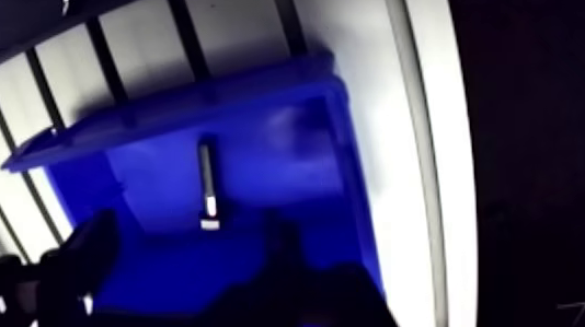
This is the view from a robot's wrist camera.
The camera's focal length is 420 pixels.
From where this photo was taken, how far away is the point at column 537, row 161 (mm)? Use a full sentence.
The camera sees the point at column 537, row 161 at a depth of 1111mm.

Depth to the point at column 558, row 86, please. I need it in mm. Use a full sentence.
The estimated depth of the point at column 558, row 86 from the camera is 1003mm.

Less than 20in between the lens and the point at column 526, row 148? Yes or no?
No.

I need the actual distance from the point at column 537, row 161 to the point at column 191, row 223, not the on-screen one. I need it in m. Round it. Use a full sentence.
The distance from the point at column 537, row 161 to the point at column 191, row 223 is 1.18m.

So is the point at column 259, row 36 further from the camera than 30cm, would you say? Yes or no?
No.

